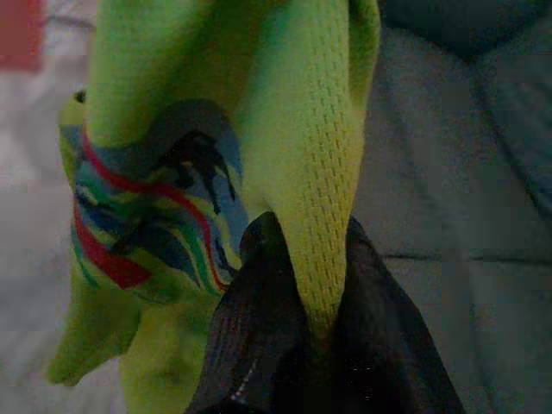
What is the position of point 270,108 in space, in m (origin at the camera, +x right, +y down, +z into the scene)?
(-0.001, -0.020, 0.074)

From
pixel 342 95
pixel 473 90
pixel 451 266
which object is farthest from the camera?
pixel 473 90

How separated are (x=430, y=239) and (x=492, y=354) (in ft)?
0.55

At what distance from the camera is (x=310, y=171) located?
6.0cm

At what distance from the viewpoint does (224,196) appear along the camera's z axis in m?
0.12

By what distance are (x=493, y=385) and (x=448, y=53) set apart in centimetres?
69.1

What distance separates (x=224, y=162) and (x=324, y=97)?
5.8 cm

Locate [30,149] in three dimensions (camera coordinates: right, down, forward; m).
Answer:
(-0.569, -0.123, 0.792)

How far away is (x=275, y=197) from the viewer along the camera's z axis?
6.8cm

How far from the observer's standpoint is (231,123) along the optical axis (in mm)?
99

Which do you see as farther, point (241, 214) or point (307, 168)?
point (241, 214)

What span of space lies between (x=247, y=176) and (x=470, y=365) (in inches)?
18.55

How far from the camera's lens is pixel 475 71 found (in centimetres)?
81.0

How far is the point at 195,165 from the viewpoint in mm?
117

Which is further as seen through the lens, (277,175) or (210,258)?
(210,258)

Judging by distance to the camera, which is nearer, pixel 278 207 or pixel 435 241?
pixel 278 207

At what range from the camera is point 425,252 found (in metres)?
0.48

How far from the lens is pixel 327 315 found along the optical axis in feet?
0.20

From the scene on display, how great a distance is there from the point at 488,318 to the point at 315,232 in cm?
53.5

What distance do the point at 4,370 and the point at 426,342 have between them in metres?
0.77

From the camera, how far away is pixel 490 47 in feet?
2.67

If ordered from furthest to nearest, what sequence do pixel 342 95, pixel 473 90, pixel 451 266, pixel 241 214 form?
pixel 473 90 → pixel 451 266 → pixel 241 214 → pixel 342 95

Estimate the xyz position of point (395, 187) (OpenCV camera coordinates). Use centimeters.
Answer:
(17.2, -2.2, 49.7)
